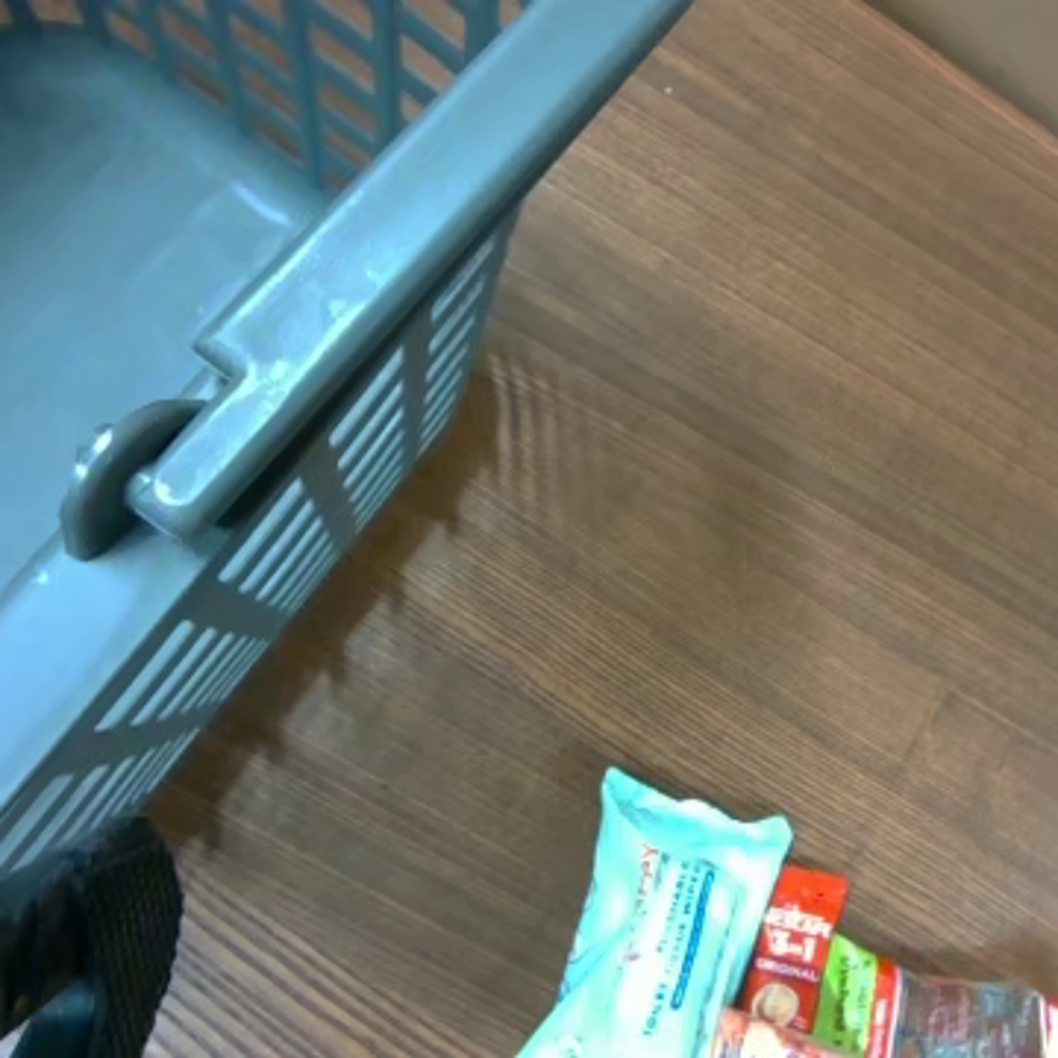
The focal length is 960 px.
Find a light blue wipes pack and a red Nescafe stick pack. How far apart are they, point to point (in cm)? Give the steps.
Light blue wipes pack: at (689, 865), depth: about 36.9 cm
Red Nescafe stick pack: at (812, 891), depth: about 38.5 cm
Gap across the image: about 5.3 cm
Depth gap = 38.5 - 36.9 = 1.6 cm
Total distance = sqrt(gap across the image^2 + depth gap^2) = sqrt(5.3^2 + 1.6^2) = 5.5 cm
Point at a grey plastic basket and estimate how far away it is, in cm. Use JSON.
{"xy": [36, 221], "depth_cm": 36.5}
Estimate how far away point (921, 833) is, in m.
0.403
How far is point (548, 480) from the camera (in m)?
0.405
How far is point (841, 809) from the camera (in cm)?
39.9
